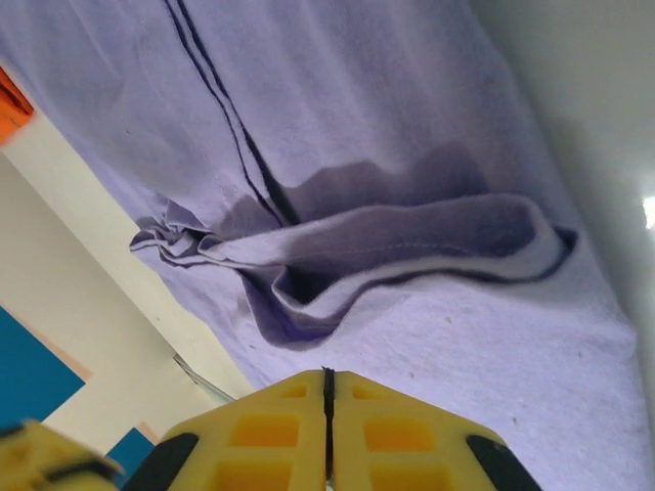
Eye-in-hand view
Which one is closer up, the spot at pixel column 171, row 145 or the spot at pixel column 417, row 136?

the spot at pixel column 417, row 136

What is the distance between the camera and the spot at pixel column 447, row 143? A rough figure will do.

about 0.09 m

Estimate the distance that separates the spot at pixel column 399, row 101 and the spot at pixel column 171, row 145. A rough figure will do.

about 0.12 m

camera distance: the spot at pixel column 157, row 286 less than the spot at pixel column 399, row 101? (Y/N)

N

